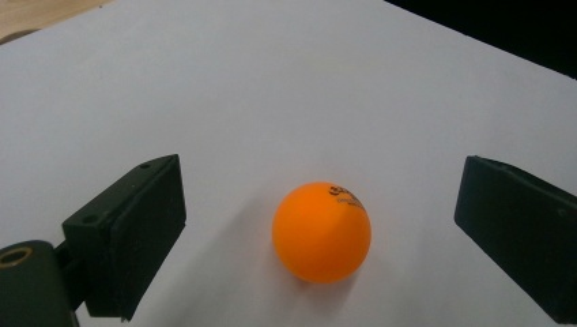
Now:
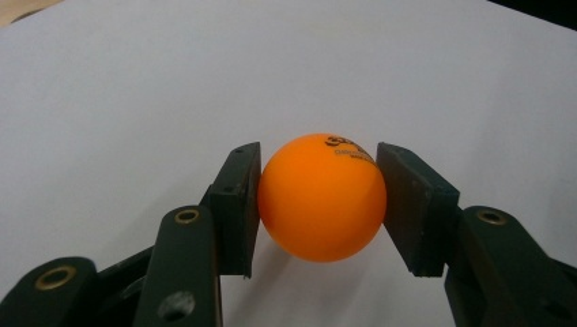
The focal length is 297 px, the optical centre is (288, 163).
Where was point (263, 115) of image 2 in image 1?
[262, 151]
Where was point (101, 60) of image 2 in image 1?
[93, 89]
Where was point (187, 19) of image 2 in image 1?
[184, 48]
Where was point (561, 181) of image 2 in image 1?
hidden
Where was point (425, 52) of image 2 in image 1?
[420, 89]
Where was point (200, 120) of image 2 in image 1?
[197, 156]
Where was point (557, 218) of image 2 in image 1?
hidden
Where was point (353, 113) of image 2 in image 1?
[352, 151]
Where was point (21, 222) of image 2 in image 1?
out of view
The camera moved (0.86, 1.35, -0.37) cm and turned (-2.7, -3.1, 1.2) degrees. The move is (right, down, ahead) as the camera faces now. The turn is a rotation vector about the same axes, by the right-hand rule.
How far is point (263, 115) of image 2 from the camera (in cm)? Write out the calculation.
In image 1: (262, 151)
Lens distortion: small
Without the rotation = (262, 151) rotated by (2.7, 3.1, -1.2) degrees = (278, 137)
Parallax in y = 137 − 115 = 22 px
Pixels from centre = 137 − 163 = -26 px
Depth = (focal length × move down − pixels from centre × move ahead) ÷ parallax = (297 × 1.35 − (-26) × (-0.37)) ÷ 22 = (400.95 − 9.62) ÷ 22 = 391.33 ÷ 22 = 17.8 cm
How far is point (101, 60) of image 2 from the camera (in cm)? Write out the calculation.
In image 1: (93, 89)
Lens distortion: small
Without the rotation = (93, 89) rotated by (2.7, 3.1, -1.2) degrees = (111, 81)
Parallax in y = 81 − 60 = 21 px
Pixels from centre = 81 − 163 = -82 px
Depth = (focal length × move down − pixels from centre × move ahead) ÷ parallax = (297 × 1.35 − (-82) × (-0.37)) ÷ 21 = (400.95 − 30.34) ÷ 21 = 370.61 ÷ 21 = 17.6 cm
